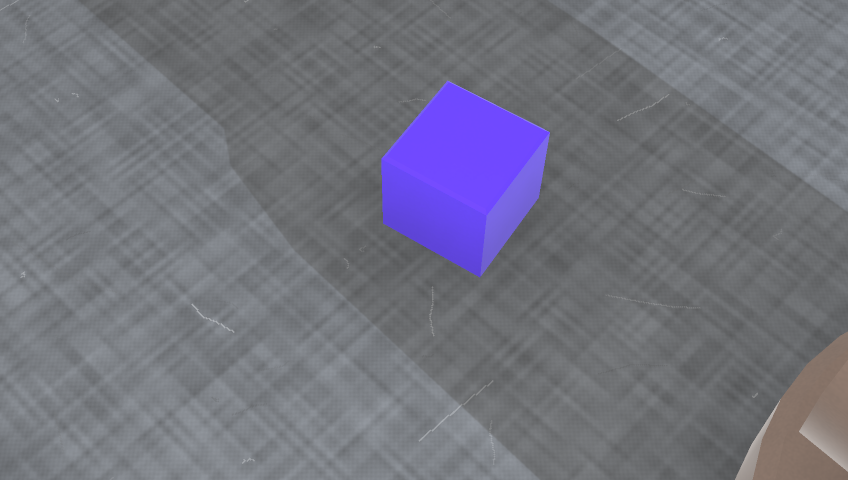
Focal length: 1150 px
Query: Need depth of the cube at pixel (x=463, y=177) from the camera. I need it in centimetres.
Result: About 29.7 centimeters
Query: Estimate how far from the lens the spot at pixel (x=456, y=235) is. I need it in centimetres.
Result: About 30.8 centimeters
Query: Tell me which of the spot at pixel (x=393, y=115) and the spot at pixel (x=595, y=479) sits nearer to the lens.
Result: The spot at pixel (x=595, y=479)
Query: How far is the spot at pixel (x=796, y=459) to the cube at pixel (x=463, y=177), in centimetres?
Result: About 10.6 centimeters
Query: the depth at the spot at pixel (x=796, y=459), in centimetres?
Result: About 25.3 centimeters
